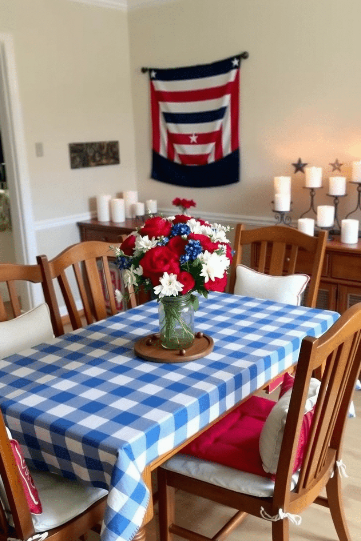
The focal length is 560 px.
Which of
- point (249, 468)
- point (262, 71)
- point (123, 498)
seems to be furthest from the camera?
point (262, 71)

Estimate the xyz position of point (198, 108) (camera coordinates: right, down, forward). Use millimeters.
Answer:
(135, -1239, 4234)

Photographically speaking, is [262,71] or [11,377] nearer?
[11,377]

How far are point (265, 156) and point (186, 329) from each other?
2.40 metres

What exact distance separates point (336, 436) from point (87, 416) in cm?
80

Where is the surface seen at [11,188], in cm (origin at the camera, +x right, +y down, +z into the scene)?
(-122, -59, 402)

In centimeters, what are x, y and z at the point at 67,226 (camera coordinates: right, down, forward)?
(-89, -35, 438)

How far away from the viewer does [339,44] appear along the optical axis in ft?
11.3

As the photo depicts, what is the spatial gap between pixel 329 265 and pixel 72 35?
8.43ft

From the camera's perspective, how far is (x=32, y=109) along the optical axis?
156 inches

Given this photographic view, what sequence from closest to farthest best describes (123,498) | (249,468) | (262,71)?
1. (123,498)
2. (249,468)
3. (262,71)

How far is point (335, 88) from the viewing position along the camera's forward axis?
3.54 metres

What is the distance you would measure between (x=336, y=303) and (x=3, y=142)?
99.5 inches

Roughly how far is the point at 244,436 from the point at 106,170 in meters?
3.20

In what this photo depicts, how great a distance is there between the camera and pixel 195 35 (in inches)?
162

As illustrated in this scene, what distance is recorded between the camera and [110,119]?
4.53 meters

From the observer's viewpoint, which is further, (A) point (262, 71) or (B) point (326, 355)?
(A) point (262, 71)

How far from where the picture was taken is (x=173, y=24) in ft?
13.8

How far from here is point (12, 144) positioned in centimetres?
388

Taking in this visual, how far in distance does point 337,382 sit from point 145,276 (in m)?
0.66

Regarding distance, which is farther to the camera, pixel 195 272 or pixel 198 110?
pixel 198 110

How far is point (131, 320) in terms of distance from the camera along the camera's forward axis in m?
2.26

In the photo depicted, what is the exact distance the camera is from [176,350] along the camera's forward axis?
1859 millimetres
